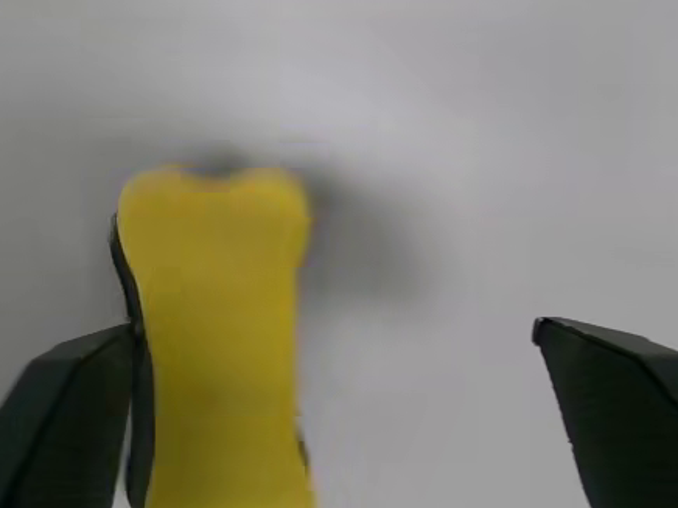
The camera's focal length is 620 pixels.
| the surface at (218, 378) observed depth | 0.108 m. |
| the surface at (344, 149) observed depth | 0.136 m. |
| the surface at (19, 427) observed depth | 0.063 m. |
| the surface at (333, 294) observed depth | 0.138 m. |
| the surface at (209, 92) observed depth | 0.125 m. |
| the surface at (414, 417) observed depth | 0.146 m. |
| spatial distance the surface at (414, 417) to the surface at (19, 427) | 0.101 m. |
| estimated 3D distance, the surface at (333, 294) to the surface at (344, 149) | 0.032 m. |
